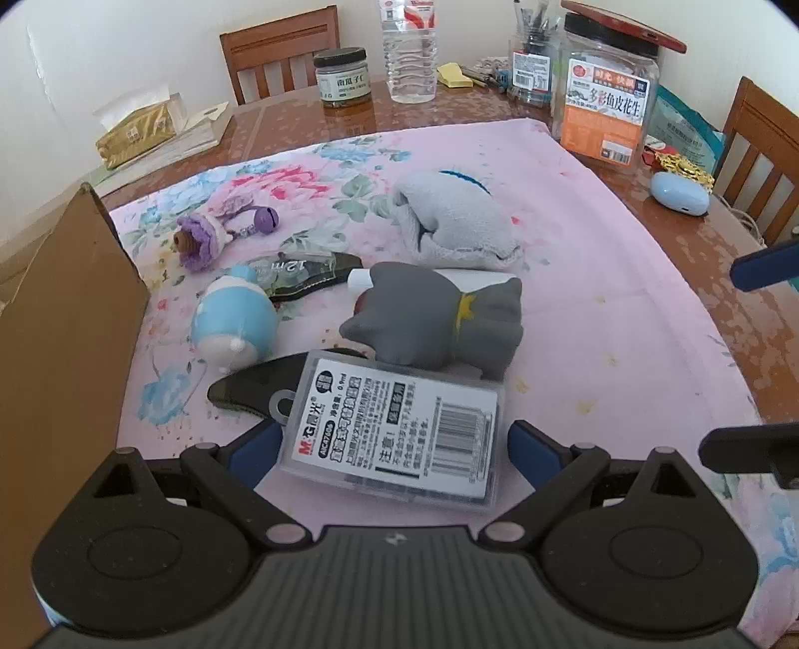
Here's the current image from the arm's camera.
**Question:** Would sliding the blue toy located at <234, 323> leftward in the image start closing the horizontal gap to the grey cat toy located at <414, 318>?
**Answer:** no

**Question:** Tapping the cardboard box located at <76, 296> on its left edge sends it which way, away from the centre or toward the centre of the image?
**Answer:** toward the centre

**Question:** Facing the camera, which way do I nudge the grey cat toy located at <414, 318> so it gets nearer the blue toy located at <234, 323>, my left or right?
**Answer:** right

